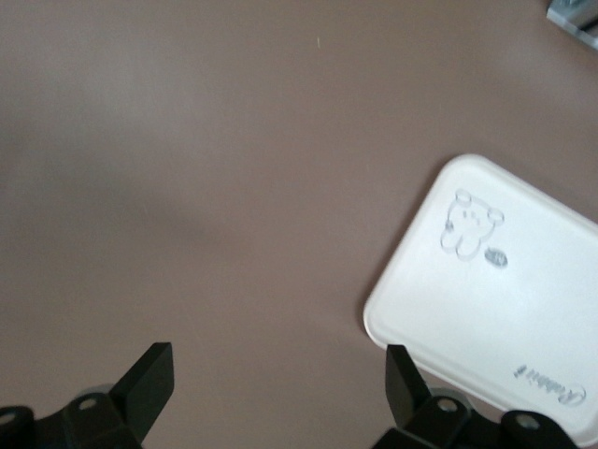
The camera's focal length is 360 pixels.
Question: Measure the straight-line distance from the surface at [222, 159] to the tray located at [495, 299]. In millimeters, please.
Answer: 315 millimeters.

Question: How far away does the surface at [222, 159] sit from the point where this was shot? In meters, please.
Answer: 0.365 meters.

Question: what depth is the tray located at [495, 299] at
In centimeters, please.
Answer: 37.3 centimeters.

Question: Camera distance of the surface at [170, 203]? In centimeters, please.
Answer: 36.6 centimeters.

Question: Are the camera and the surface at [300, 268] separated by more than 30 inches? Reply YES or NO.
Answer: NO.

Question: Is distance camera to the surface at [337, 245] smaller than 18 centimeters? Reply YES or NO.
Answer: NO.

